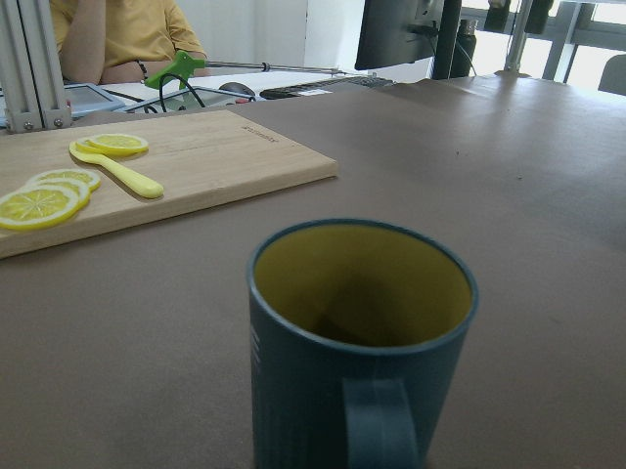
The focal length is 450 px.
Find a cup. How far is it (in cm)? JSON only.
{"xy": [364, 305], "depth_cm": 20.5}
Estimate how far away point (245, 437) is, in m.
0.21
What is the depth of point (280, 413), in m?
0.15
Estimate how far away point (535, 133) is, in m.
0.72
